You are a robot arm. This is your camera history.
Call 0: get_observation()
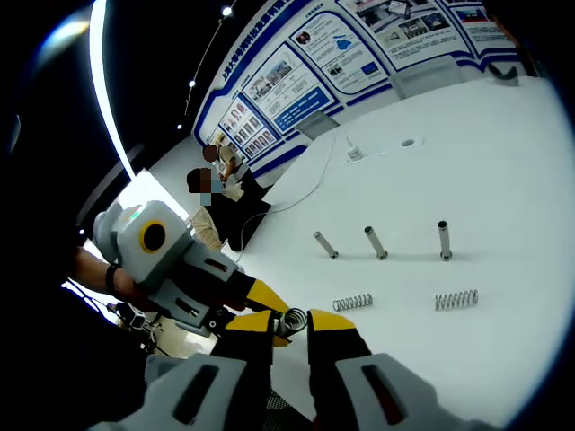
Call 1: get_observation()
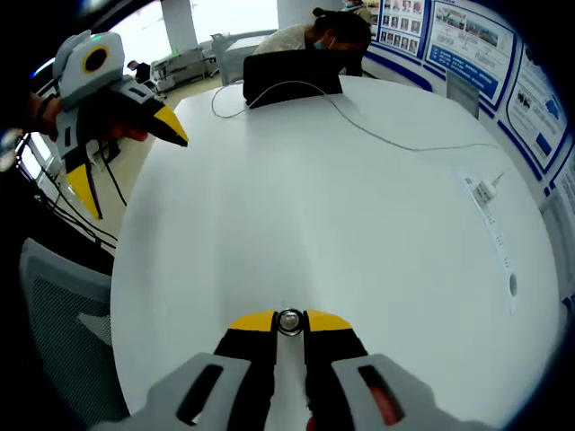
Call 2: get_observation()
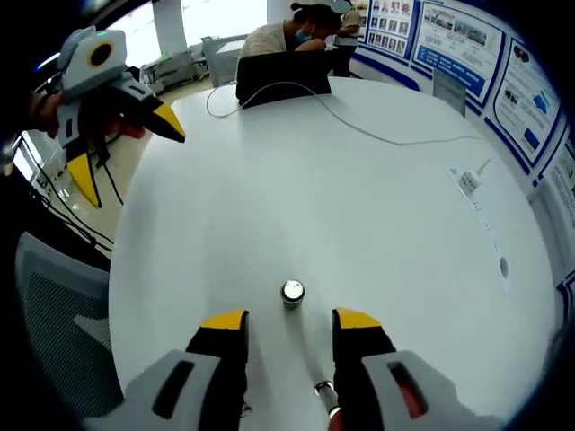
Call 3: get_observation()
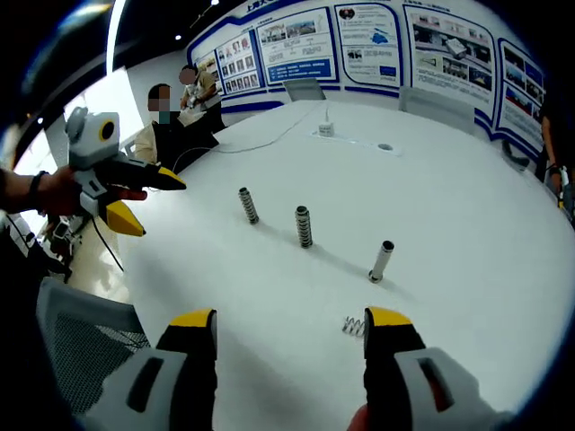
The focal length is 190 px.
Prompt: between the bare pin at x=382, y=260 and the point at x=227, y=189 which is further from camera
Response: point at x=227, y=189

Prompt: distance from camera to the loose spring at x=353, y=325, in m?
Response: 0.15

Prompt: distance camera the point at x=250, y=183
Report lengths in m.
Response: 0.36

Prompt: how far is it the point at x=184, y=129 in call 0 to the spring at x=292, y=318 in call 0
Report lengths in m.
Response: 5.37

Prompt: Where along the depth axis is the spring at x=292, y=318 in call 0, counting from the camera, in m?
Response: 0.11

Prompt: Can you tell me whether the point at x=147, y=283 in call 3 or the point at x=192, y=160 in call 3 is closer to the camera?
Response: point at x=147, y=283 in call 3

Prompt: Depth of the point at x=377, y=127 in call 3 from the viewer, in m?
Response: 0.53

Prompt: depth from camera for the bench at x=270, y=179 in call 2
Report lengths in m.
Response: 0.23

